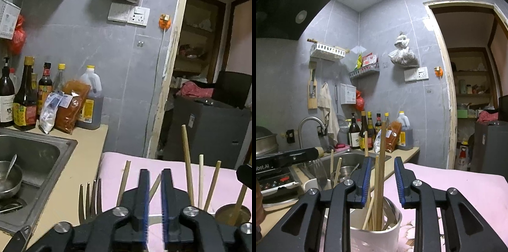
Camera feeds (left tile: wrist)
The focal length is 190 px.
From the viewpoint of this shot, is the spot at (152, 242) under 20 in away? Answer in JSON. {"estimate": true}
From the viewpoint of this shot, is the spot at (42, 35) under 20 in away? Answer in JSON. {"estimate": false}
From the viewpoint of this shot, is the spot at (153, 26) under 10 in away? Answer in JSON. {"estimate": false}
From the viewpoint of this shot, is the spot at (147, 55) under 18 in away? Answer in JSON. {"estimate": false}
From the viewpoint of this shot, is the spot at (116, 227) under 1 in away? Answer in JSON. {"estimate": false}
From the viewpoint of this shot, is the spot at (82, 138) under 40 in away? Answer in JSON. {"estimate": true}
